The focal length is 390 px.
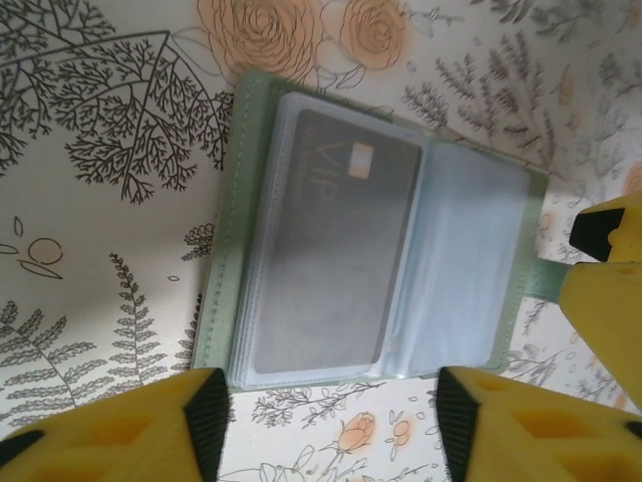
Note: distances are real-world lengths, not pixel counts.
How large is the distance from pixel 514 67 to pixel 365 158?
0.097 meters

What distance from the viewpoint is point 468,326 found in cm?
18.1

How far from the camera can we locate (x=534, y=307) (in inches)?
8.59

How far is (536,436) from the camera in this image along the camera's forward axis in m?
0.070

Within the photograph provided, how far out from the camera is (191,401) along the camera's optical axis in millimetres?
73

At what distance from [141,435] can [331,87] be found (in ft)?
0.377

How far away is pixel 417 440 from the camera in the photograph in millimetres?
189

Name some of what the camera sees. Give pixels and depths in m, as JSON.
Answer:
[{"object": "open card holder", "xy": [381, 272], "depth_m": 0.147}]

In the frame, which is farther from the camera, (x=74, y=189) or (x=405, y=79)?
(x=405, y=79)

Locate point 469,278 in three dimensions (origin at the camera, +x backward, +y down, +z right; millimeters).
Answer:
(-175, 17, 65)

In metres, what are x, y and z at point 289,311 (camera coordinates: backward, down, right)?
(-0.130, 0.023, -0.012)

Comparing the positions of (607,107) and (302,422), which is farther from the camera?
(607,107)

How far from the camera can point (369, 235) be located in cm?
14.1

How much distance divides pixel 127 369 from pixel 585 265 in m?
0.139

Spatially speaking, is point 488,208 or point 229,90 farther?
point 488,208

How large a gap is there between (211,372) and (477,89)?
154 millimetres

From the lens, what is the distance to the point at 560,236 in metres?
0.218

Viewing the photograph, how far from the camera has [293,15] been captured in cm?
12.3
